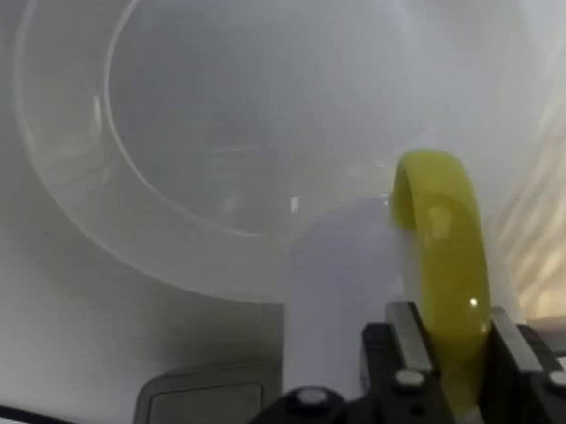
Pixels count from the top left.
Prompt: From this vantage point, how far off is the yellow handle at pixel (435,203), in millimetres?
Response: Approx. 161 mm.

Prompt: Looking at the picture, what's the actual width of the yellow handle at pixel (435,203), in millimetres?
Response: Approx. 15 mm.

